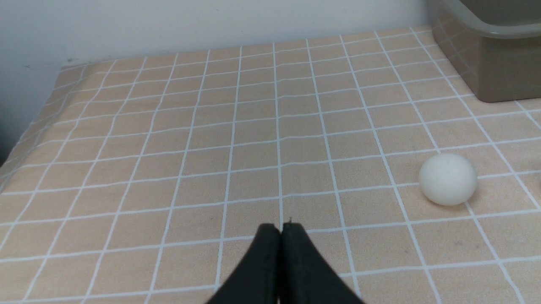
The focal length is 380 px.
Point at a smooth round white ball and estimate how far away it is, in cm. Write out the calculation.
Pixel: (448, 174)
Edges: (448, 153), (448, 205)
Apparent size = 205 − 153 = 52 px
Actual size ≈ 3.8 cm
Depth = focal length × actual size ÷ apparent size = 380 × 3.8 ÷ 52 = 27.8 cm
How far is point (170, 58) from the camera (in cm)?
54.2
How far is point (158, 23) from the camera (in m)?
0.542
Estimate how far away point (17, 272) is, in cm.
29.3
